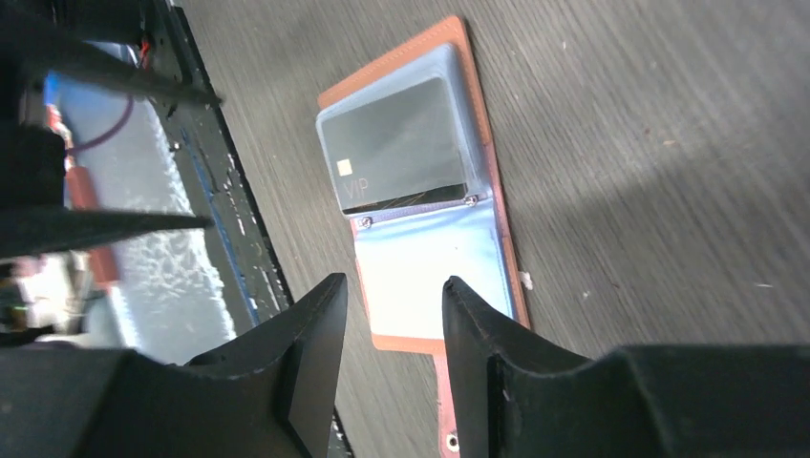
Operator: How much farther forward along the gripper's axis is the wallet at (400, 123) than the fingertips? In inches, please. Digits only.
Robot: 3.2
